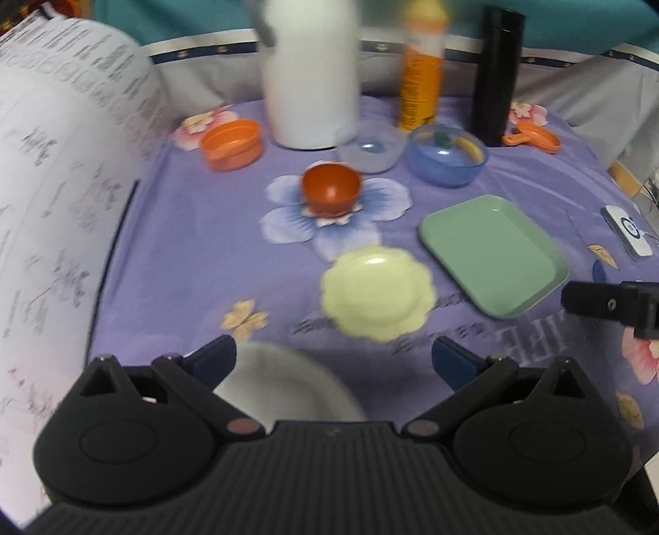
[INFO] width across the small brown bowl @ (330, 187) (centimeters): 6.3
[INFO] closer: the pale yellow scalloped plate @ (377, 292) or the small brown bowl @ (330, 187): pale yellow scalloped plate
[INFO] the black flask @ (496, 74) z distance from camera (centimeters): 33.6
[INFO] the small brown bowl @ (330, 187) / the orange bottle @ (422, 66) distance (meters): 0.209
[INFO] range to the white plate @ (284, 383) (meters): 0.206
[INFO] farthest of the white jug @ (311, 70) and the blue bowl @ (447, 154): blue bowl
